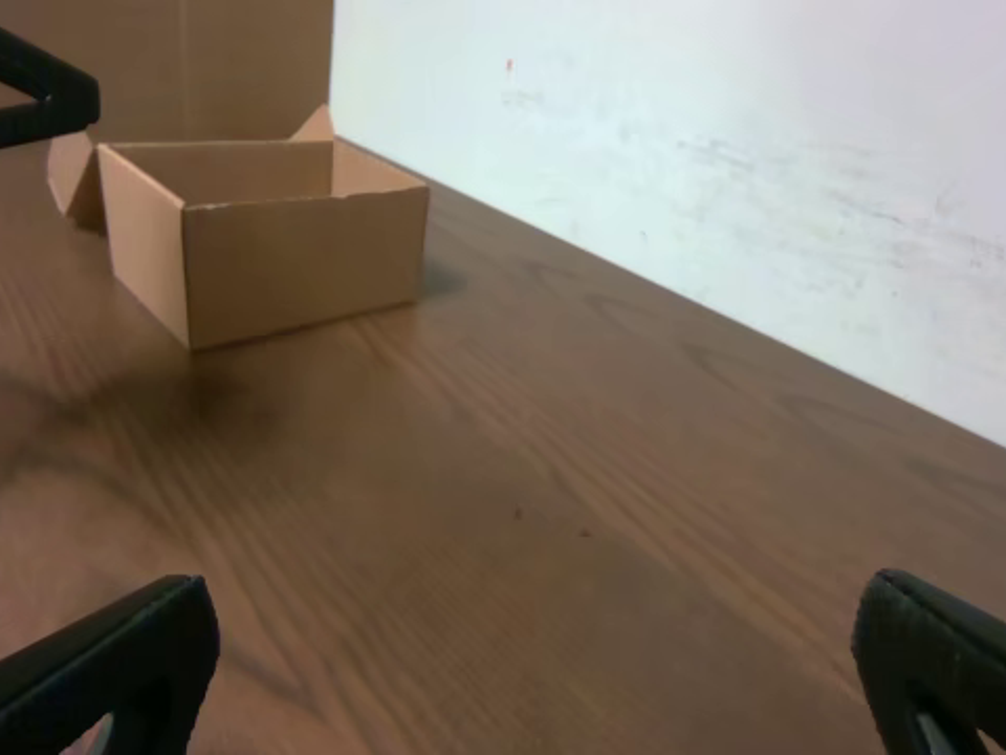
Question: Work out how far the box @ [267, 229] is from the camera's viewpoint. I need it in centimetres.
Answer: 44.0cm

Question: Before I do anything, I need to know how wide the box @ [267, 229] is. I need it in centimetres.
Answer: 23.3cm

